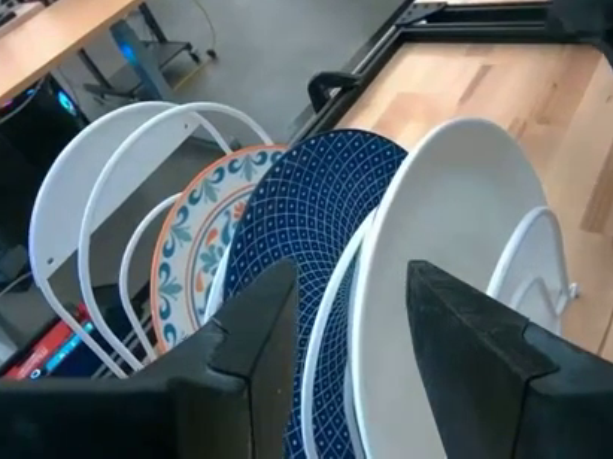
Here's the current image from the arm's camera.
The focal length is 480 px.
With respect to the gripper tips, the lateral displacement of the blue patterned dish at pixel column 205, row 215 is 3.3 in left.
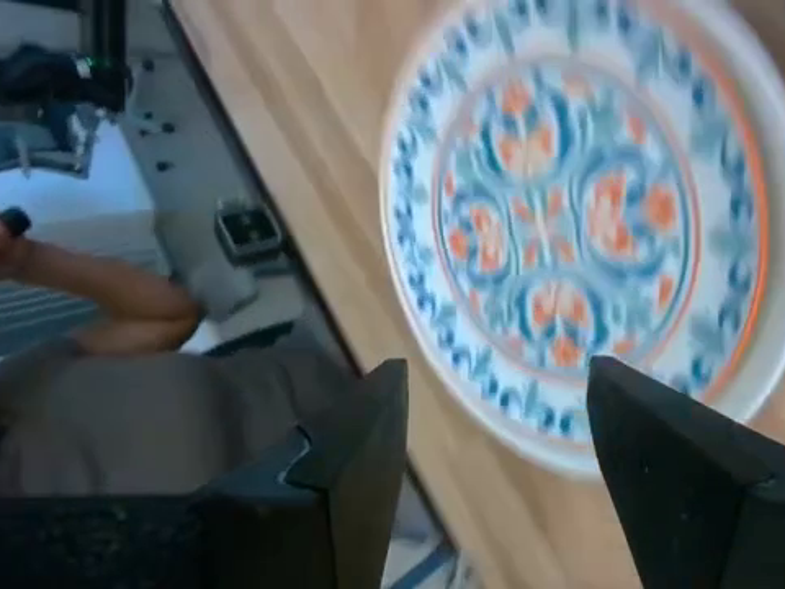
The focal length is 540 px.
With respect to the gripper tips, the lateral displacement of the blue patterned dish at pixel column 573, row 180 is 1.4 in right.
